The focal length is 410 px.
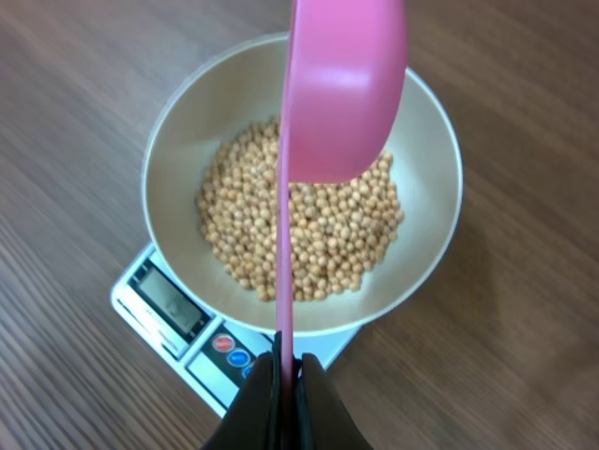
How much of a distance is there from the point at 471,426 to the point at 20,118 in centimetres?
43.6

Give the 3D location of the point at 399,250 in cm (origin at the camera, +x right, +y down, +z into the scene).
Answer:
(6.0, 1.5, 24.4)

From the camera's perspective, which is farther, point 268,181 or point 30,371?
point 30,371

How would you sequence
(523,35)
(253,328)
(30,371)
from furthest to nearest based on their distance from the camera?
1. (523,35)
2. (30,371)
3. (253,328)

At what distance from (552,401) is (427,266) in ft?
0.525

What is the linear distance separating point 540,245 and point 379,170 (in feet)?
0.444

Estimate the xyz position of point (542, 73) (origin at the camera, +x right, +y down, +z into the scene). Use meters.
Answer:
(0.196, -0.123, 0.329)

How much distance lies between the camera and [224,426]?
6.1cm

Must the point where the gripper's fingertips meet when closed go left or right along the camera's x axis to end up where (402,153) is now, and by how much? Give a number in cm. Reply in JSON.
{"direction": "right", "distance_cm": 6.7}

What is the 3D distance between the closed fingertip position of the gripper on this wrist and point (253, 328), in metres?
0.100

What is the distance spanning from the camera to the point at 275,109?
10.77 inches

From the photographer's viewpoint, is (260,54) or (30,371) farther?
(30,371)

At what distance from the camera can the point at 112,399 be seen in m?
0.287

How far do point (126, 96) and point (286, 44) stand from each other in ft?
0.604

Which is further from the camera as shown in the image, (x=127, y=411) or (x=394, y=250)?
(x=127, y=411)

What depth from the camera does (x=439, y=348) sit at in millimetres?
282

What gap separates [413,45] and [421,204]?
0.573 ft

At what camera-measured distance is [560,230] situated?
0.297m

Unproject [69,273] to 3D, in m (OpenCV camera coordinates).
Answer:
(-0.181, 0.038, 0.312)

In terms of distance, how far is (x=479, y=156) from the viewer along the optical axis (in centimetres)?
31.4

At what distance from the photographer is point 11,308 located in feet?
1.013

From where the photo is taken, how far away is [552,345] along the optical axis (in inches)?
10.93

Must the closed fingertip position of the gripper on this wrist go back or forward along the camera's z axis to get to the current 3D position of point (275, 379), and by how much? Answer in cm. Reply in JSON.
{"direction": "back", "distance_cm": 1.7}

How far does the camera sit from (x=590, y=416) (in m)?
0.266

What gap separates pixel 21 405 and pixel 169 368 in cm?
11.4

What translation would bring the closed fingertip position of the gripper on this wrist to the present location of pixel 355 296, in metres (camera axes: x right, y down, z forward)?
(0.035, 0.008, 0.147)

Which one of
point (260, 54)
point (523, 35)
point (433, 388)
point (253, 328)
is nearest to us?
point (253, 328)
